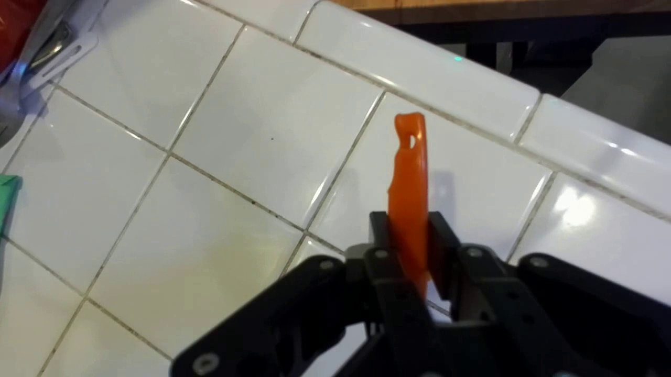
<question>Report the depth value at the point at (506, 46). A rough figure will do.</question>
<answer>55 cm.</answer>
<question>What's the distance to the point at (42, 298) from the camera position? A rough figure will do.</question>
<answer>27 cm.</answer>
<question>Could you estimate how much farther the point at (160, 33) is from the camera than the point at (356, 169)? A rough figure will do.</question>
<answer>4 cm.</answer>
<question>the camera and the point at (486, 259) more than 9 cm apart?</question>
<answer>Yes.</answer>
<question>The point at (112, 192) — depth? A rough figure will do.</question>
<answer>27 cm.</answer>
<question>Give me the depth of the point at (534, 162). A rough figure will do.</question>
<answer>22 cm.</answer>
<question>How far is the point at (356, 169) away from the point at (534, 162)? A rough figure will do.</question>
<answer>10 cm.</answer>
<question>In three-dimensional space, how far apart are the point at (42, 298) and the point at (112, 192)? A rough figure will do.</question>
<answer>9 cm.</answer>
